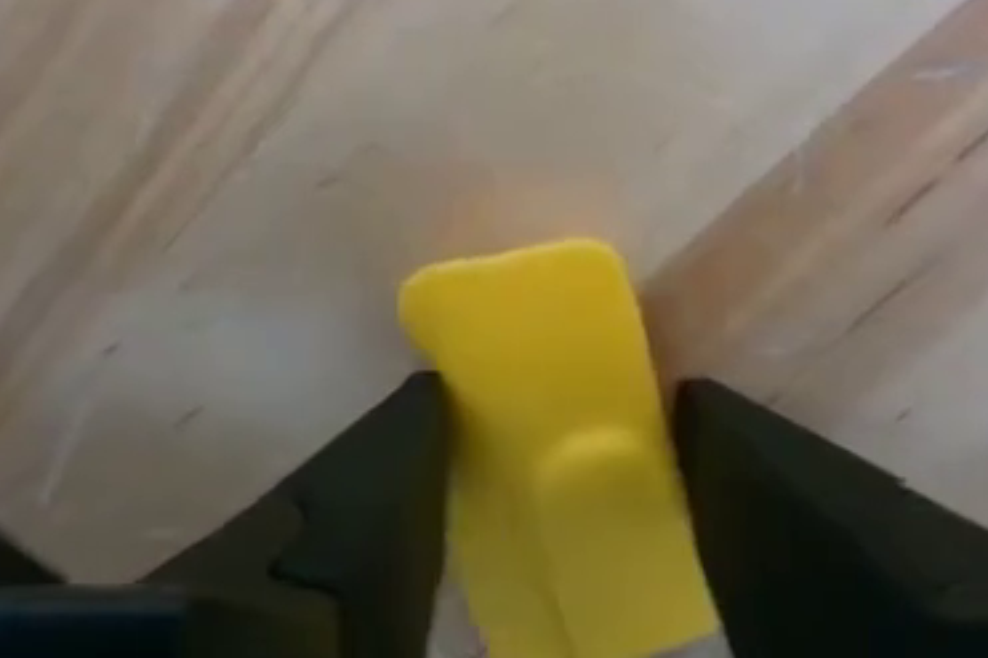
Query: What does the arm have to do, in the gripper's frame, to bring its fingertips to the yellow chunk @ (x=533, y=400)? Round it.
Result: The fingertips need to go 0 cm to the left, 1 cm up and 1 cm back.
